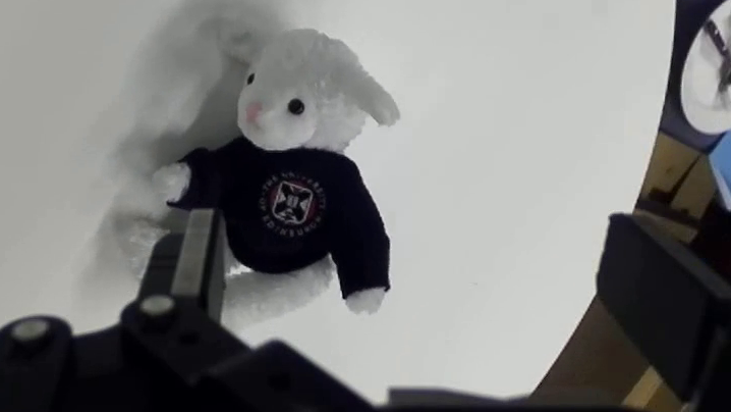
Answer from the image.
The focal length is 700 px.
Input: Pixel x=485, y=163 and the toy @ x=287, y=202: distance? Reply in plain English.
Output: About 30.8 cm.
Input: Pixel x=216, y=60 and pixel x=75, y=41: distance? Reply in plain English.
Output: About 12.0 cm.
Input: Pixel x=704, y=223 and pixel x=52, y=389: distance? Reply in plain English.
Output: About 232.5 cm.
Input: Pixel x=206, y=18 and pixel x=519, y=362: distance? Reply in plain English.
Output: About 66.6 cm.
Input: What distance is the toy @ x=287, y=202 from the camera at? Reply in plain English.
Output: It's roughly 58.0 cm from the lens.
